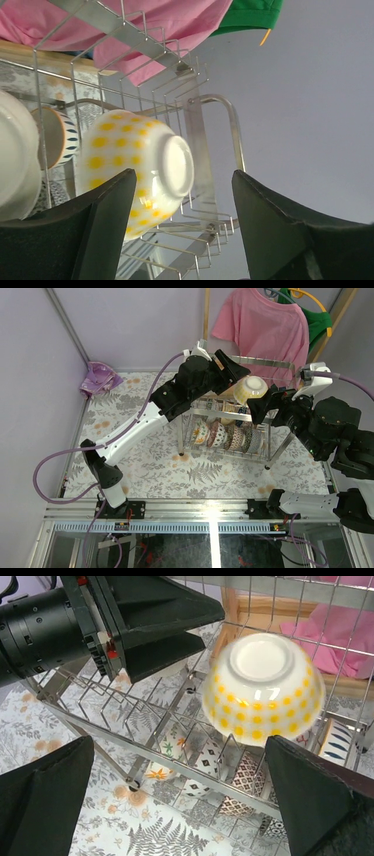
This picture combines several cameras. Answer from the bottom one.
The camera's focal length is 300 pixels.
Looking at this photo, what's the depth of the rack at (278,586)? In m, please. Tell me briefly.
The rack at (278,586) sits about 0.346 m away.
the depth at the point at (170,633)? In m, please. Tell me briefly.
About 0.206 m from the camera.
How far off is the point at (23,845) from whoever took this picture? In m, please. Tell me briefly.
The camera is 0.084 m from the point at (23,845).
